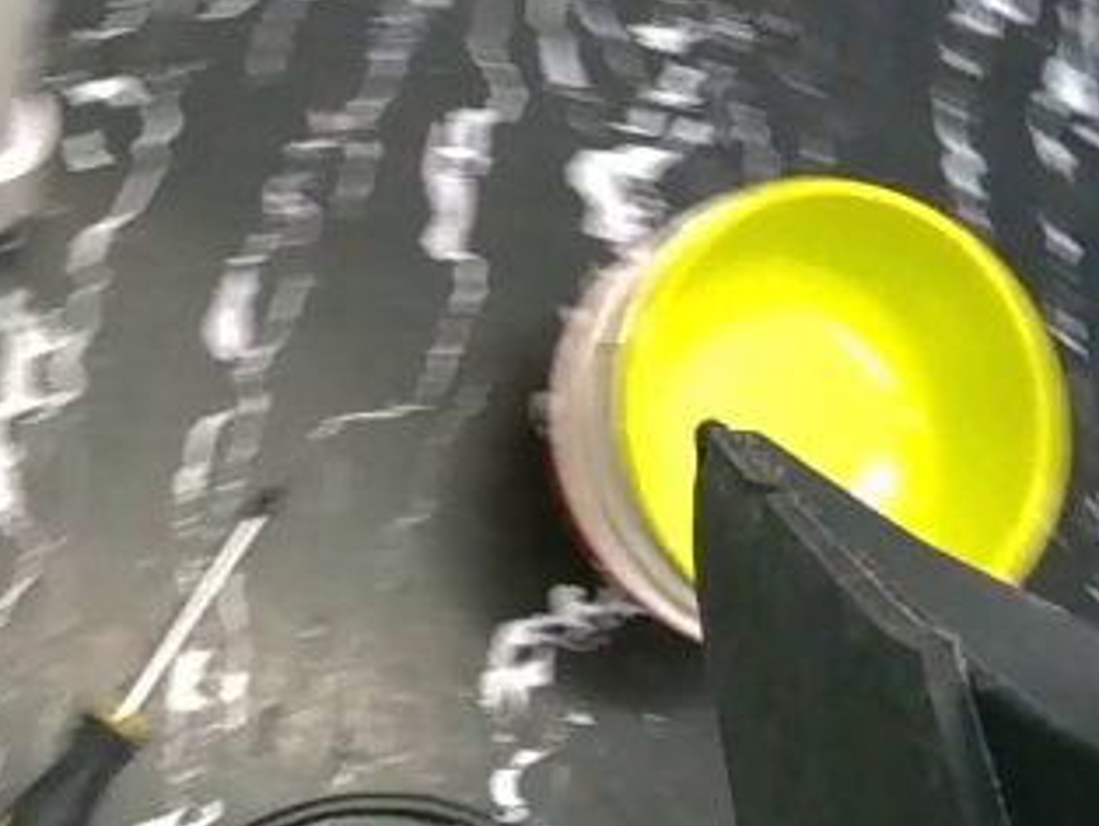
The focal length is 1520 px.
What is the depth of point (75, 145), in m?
0.439
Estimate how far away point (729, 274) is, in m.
0.384
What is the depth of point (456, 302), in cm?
45.3
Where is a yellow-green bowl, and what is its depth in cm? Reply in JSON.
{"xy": [841, 334], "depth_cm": 39.9}
